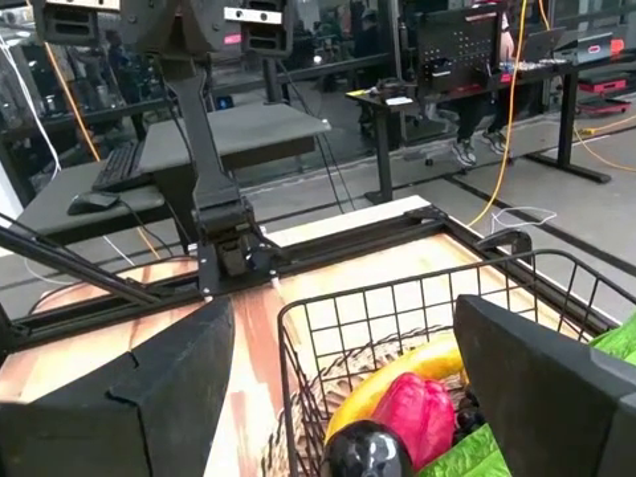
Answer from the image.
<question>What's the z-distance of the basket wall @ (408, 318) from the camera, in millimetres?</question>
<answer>564 mm.</answer>
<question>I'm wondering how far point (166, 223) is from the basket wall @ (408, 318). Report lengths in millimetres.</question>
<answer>686 mm.</answer>
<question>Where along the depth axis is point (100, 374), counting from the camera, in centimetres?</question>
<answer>6.4 cm.</answer>
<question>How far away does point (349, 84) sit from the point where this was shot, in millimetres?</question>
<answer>3573 mm.</answer>
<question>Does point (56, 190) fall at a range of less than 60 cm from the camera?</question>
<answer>No.</answer>
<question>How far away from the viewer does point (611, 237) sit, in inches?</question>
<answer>87.8 in.</answer>
